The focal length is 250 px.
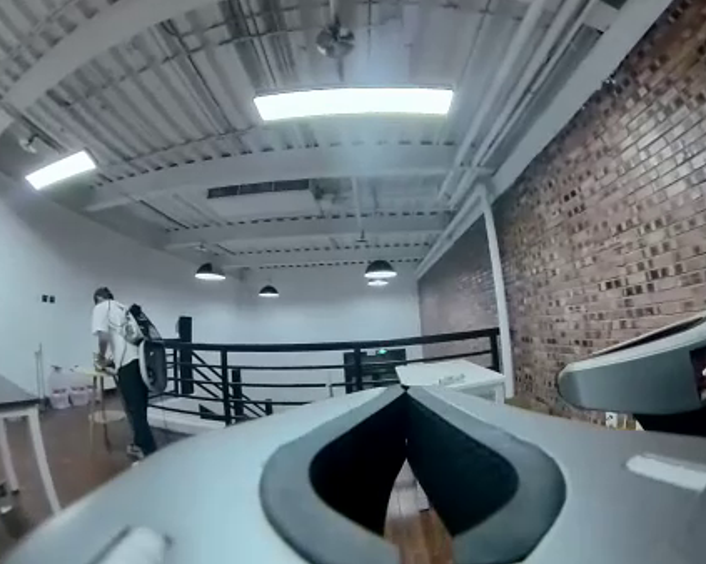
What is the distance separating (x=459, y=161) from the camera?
2.102m

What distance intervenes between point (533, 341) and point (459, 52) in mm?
2511

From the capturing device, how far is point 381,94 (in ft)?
3.986

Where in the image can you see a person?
(126, 361)

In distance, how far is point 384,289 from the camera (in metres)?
6.150

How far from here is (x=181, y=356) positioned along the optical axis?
3.630m

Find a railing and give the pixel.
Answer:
(307, 357)

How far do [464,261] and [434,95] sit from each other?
2851 millimetres

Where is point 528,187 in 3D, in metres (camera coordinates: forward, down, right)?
(1.795, -0.842, 1.528)

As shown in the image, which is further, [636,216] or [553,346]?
[553,346]

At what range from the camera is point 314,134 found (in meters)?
2.379

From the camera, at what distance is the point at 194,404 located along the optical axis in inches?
150.22

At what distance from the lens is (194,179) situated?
105.20 inches

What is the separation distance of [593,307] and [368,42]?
2389 mm

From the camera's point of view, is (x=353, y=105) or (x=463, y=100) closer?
(x=353, y=105)

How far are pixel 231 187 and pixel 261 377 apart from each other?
4752 millimetres

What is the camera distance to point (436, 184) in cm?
316.8

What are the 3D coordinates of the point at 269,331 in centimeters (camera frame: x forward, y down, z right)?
(615.3, 119.2, -203.5)

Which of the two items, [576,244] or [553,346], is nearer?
[576,244]
